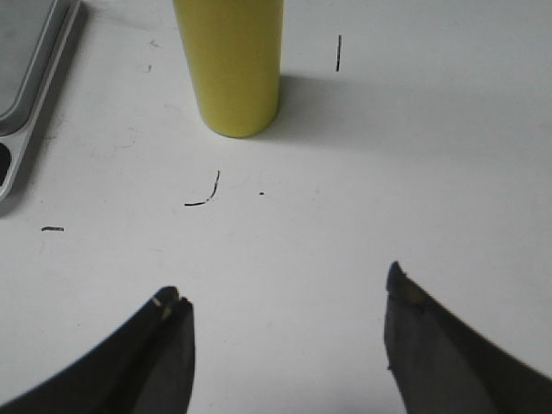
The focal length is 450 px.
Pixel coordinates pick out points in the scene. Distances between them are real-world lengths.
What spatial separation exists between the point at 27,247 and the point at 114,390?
28.1cm

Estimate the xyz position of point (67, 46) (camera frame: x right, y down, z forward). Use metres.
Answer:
(-0.173, -0.133, 0.372)

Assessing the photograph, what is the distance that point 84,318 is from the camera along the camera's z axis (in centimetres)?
29.7

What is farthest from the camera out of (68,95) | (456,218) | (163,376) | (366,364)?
(68,95)

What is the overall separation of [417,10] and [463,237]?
214mm

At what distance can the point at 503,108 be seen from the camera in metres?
0.37

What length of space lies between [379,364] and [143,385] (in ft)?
0.78

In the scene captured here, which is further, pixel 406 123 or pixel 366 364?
pixel 406 123

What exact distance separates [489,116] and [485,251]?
115 mm

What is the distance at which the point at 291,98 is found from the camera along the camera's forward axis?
14.28 inches

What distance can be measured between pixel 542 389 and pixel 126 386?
64mm

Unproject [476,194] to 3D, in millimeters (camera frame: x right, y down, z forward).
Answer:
(151, -10, 337)

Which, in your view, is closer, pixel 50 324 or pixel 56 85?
pixel 50 324

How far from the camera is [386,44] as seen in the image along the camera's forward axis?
386 millimetres

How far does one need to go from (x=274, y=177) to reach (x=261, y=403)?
0.15 meters

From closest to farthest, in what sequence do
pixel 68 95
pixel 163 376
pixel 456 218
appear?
pixel 163 376
pixel 456 218
pixel 68 95

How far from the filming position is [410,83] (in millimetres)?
373

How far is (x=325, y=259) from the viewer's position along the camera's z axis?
0.32 meters

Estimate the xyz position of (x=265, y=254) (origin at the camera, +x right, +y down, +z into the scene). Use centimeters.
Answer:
(-0.7, 3.3, 31.6)

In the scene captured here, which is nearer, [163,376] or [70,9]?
[163,376]

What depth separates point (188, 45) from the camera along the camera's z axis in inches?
10.28

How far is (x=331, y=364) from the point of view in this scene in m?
0.29

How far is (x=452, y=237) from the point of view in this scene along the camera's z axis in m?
0.33
